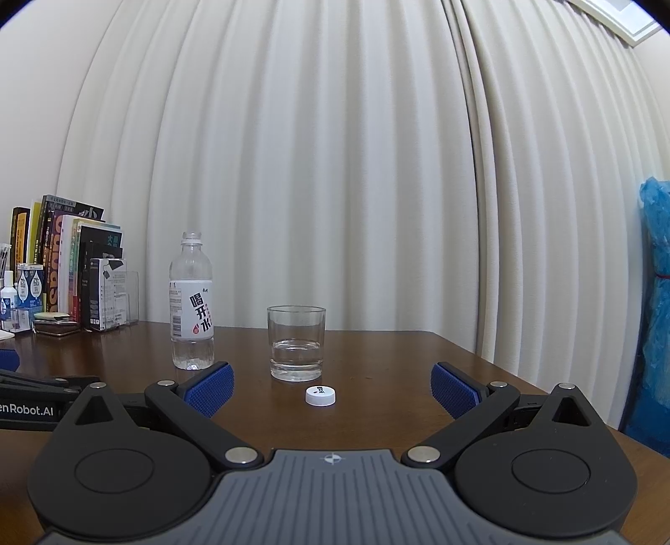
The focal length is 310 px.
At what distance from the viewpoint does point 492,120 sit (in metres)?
0.664

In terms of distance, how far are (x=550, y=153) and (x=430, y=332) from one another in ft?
2.042

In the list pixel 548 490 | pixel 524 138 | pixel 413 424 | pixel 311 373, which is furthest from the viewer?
pixel 524 138

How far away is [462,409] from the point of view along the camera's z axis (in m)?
0.094

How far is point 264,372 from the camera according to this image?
390mm

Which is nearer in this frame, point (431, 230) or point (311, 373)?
point (311, 373)

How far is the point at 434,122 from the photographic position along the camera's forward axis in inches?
28.60

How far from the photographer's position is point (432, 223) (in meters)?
0.726

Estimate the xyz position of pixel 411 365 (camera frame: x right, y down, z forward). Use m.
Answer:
(0.109, 0.108, 0.425)

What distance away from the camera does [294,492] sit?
4.7 cm

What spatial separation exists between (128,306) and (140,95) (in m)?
0.651

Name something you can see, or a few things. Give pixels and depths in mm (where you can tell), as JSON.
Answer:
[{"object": "white cap", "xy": [320, 395], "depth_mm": 290}, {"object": "blue bag", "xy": [655, 315]}, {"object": "glass", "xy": [296, 343]}, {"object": "clear plastic bottle", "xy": [191, 302]}]

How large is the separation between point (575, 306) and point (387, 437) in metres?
0.792

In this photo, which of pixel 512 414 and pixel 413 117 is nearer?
pixel 512 414

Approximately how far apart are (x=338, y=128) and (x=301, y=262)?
14.20 inches

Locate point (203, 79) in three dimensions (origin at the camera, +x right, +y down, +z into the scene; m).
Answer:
(-0.380, -0.611, 0.722)

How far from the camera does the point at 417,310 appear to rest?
2.406 ft

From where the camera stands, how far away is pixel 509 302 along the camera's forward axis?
0.671m
